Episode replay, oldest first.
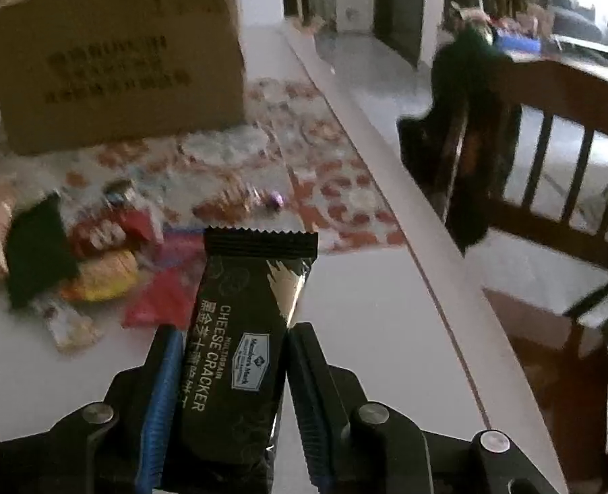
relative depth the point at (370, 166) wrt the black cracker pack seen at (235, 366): 20.7 cm
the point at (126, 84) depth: 30.5 cm
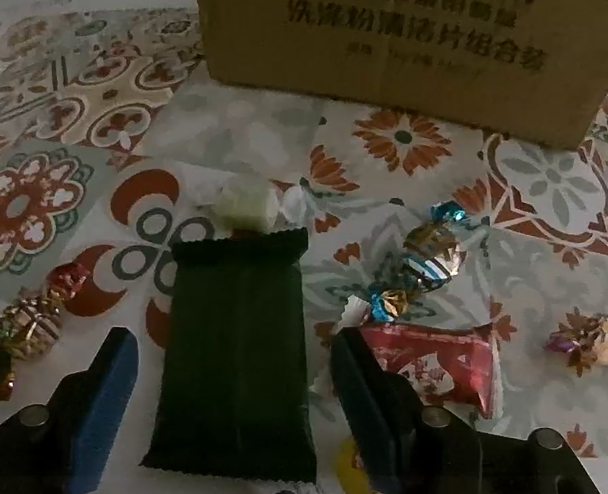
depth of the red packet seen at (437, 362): 12.4 cm
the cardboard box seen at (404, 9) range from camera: 16.9 cm
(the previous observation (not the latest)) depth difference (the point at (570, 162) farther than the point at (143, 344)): 165.5 cm
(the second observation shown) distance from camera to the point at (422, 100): 21.2 cm
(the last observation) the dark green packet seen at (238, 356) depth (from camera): 12.8 cm
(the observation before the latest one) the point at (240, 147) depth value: 33.8 cm
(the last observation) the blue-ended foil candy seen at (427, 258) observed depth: 14.9 cm
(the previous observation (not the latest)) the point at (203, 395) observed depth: 10.6 cm
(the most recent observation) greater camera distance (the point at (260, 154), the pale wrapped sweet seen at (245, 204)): the point at (260, 154)
